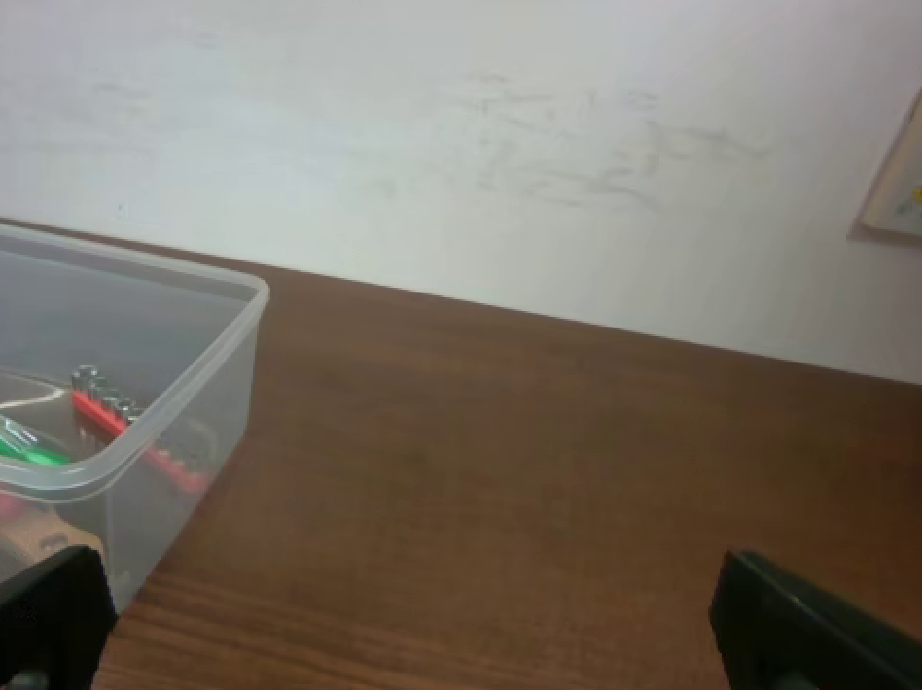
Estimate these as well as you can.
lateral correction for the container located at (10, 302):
Left
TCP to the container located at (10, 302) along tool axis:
30 centimetres
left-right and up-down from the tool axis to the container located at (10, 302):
Left: 25 centimetres; down: 7 centimetres
